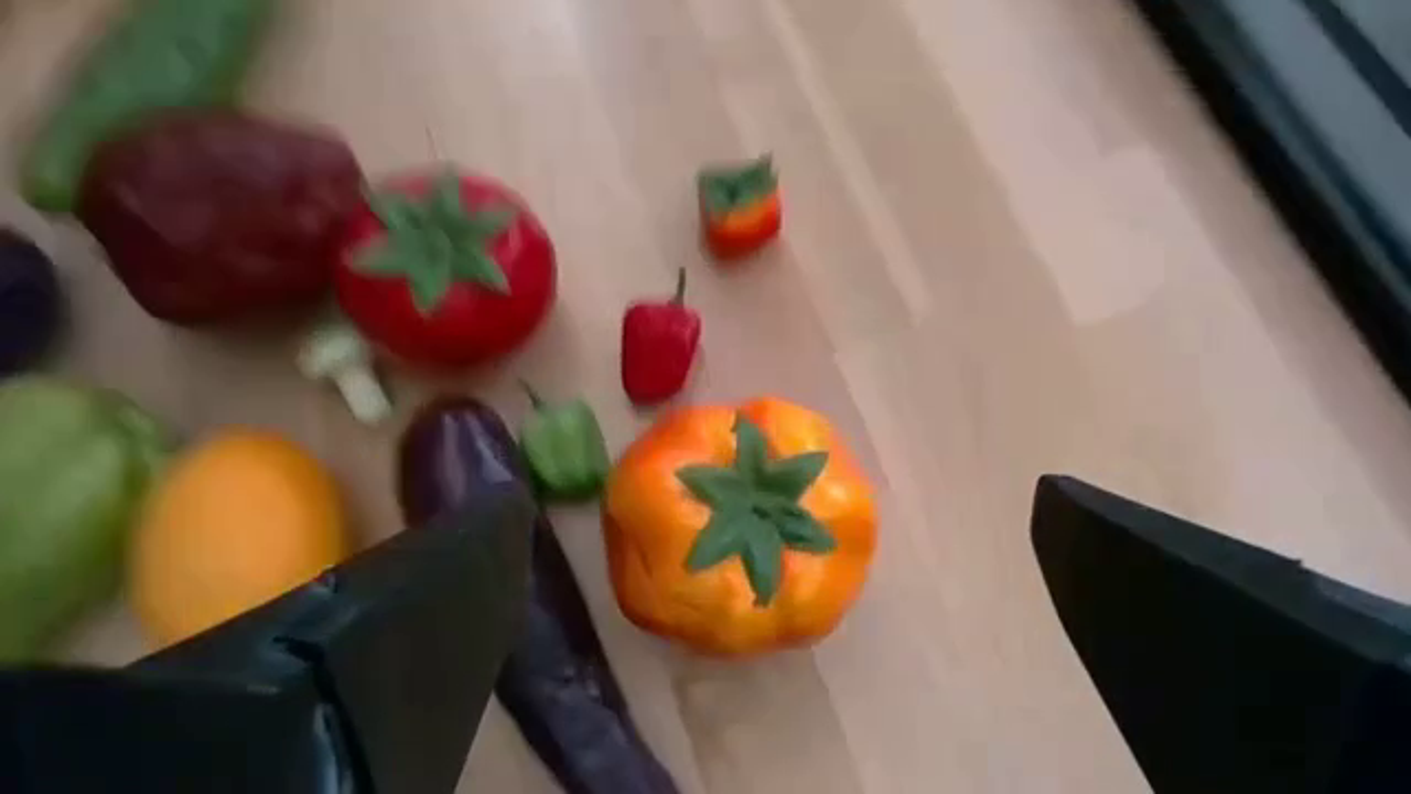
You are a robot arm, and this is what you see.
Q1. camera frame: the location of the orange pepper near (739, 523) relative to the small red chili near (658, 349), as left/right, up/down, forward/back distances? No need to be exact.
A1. Right 0.03 meters, then down 0.05 meters, then back 0.06 meters

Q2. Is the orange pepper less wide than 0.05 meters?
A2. No

